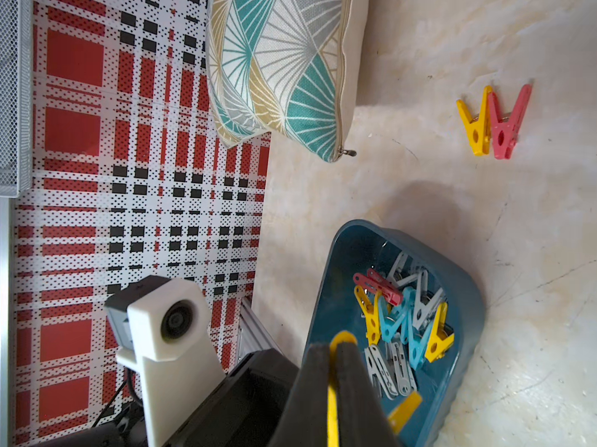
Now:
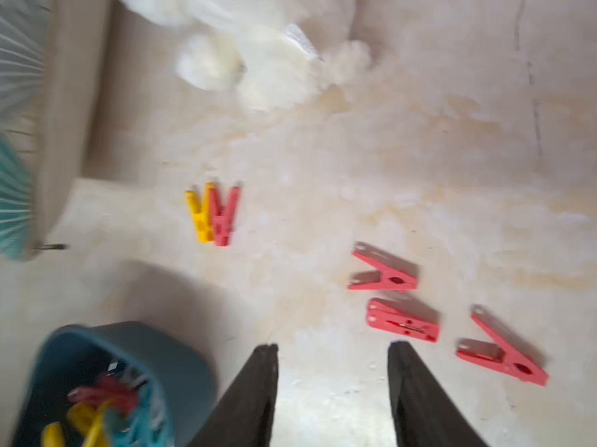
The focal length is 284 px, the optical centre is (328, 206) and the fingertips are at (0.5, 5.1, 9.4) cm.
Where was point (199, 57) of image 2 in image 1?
out of view
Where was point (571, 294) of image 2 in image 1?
out of view
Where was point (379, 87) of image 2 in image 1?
out of view
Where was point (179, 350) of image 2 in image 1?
[448, 262]
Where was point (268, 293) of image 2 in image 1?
[572, 218]
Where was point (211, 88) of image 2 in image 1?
out of view
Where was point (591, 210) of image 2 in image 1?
out of view
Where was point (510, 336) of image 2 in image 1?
out of view
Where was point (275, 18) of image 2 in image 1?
out of view
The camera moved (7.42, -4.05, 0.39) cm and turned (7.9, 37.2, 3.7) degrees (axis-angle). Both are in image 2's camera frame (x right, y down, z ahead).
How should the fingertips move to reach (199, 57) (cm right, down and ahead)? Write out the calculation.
In image 1: out of view, so can't triangulate
Estimated depth ≈ 24.9 cm
Right of the camera ≈ -11.4 cm
Down from the camera ≈ -12.2 cm
From the fingertips = (right, down, depth) - fingertips = (-11.4, -12.2, 24.9) - (0.5, 5.1, 9.4) = (-11.9, -17.3, 15.5) cm
If I closed now, would that point be between the fingertips? no
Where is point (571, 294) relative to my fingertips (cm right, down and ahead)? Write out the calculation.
In image 1: out of view, so can't triangulate
Estimated depth ≈ 19.8 cm
Right of the camera ≈ 17.0 cm
Down from the camera ≈ 5.8 cm
From the fingertips = (right, down, depth) - fingertips = (17.0, 5.8, 19.8) - (0.5, 5.1, 9.4) = (16.5, 0.7, 10.4) cm
If I closed now, would that point be between the fingertips? no
